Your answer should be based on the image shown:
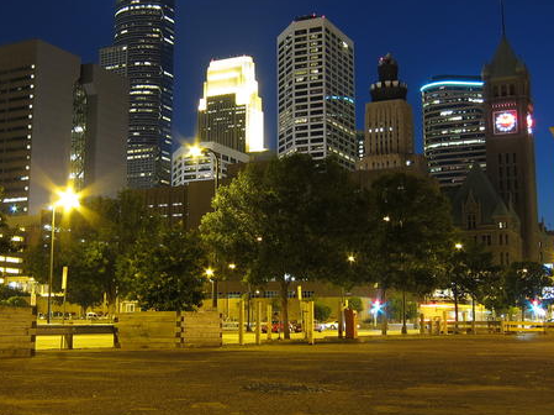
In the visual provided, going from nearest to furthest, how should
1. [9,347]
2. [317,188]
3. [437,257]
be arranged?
1. [9,347]
2. [317,188]
3. [437,257]

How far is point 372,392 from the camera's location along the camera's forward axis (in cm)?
1260

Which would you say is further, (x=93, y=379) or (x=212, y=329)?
(x=212, y=329)

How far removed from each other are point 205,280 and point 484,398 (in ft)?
70.0

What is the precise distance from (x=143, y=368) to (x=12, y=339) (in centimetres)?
623

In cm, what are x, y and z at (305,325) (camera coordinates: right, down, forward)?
(144, 602, 4086)

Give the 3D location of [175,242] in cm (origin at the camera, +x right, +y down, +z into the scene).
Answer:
(-380, 132, 2970)

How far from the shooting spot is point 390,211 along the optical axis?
53284 mm

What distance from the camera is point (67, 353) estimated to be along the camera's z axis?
76.8 ft

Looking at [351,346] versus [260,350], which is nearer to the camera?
[260,350]

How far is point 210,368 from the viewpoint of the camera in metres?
17.5

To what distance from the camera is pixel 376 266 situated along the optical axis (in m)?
54.2

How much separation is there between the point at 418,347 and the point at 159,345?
1143 cm

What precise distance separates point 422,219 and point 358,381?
3958 cm

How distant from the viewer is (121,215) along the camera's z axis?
78.1 metres

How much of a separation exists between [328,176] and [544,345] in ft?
49.9

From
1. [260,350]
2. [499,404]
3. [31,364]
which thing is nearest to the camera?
[499,404]

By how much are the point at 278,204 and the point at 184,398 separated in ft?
108

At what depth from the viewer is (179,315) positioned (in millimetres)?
28888

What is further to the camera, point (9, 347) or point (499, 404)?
point (9, 347)

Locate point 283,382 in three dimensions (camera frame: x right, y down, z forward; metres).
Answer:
(0.10, 3.08, 14.11)

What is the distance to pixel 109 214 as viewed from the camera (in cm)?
7866

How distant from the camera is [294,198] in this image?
44072 mm
